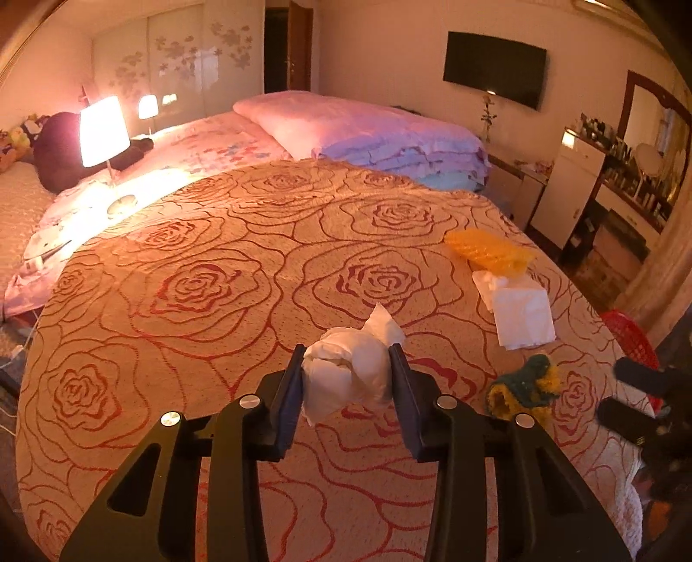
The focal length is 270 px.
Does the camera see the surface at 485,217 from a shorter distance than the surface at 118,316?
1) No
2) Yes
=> 1
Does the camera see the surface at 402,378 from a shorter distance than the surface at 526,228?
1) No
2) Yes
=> 2
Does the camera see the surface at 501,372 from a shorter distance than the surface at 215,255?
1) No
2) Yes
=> 2
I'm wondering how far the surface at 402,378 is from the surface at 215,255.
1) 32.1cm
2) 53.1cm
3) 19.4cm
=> 3
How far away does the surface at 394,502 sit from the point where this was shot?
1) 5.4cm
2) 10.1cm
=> 2
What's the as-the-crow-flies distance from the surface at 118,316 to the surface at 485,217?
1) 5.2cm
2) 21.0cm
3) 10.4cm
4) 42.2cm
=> 4
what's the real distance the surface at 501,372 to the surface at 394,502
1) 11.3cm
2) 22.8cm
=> 1
